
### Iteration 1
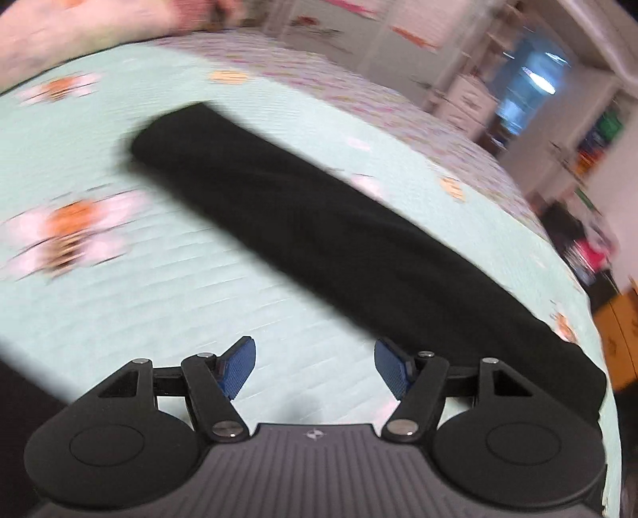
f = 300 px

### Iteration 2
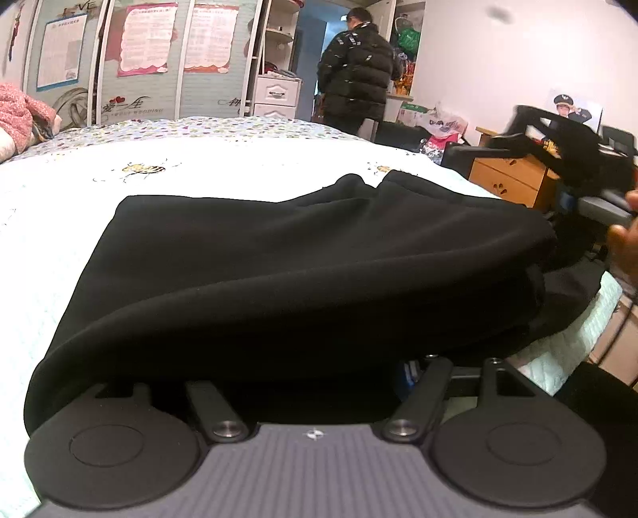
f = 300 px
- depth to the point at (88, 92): 149.2 cm
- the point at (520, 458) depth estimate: 4.0 cm
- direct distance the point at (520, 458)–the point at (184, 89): 255.3 cm
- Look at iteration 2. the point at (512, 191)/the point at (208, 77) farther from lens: the point at (208, 77)
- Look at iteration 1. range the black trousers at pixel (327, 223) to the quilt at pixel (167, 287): 17.7 cm
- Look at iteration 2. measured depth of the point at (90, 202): 30.8 cm
